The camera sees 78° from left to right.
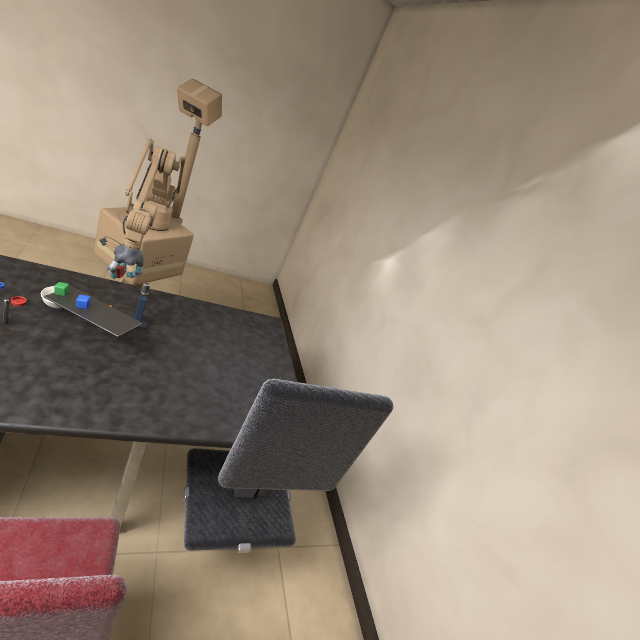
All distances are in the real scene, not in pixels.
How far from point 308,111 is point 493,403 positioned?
294.7 centimetres

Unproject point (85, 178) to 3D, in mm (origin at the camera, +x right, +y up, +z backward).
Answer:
(-1987, 1199, -3323)

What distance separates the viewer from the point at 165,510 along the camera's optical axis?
197.2 cm

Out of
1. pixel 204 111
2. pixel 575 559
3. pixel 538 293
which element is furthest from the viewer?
pixel 204 111

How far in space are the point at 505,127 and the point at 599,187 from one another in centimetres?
62.5

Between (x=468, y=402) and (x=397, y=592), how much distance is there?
0.943 meters

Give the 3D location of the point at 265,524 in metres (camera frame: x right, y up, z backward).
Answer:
(-0.246, -0.923, -1.771)

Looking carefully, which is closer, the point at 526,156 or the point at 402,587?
the point at 526,156

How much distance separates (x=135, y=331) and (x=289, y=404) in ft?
3.147

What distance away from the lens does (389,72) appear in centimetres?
295.7

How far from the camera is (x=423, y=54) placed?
2.572 meters

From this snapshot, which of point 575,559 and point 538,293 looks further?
point 538,293

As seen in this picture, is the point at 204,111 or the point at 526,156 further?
the point at 204,111

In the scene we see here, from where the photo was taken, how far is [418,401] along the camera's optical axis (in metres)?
1.926

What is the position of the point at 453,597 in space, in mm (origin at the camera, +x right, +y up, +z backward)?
(518, -1077, -1522)

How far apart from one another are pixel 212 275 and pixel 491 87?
9.574 ft

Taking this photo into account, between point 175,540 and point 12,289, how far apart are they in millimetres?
1351

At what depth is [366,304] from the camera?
2552 millimetres

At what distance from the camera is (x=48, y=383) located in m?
1.379

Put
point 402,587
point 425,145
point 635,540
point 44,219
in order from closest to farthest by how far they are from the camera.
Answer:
point 635,540, point 402,587, point 425,145, point 44,219

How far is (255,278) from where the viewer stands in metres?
4.279

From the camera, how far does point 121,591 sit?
0.762 m

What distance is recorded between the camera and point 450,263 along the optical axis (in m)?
1.929
